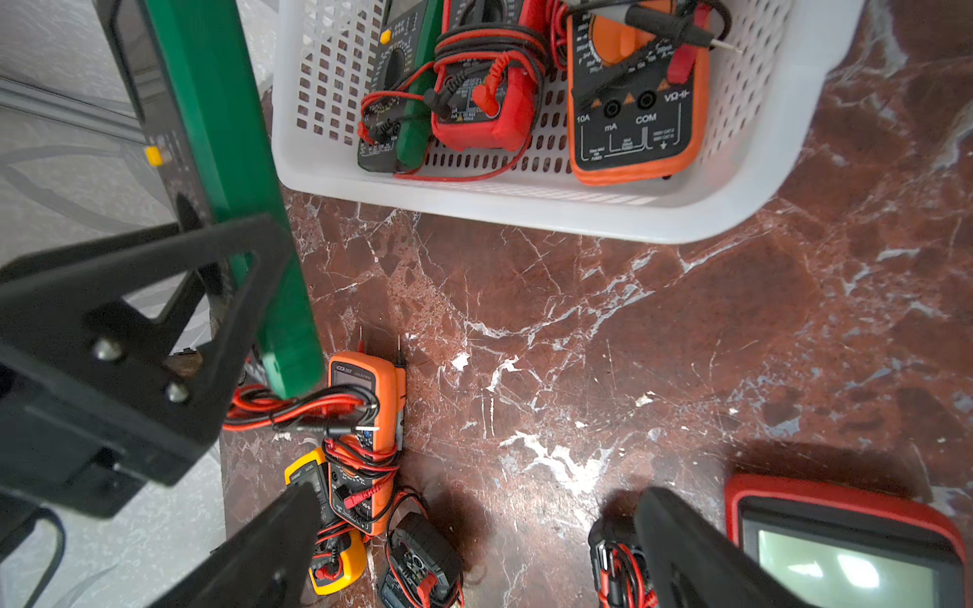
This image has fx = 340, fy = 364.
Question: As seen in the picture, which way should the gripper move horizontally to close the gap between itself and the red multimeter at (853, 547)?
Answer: right

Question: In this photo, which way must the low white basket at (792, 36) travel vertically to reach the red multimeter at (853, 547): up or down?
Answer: down

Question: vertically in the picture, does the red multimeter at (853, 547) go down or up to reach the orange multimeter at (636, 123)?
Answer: up

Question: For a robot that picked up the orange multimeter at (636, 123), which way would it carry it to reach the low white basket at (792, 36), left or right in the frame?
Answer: right

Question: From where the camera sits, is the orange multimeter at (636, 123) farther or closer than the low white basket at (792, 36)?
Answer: farther

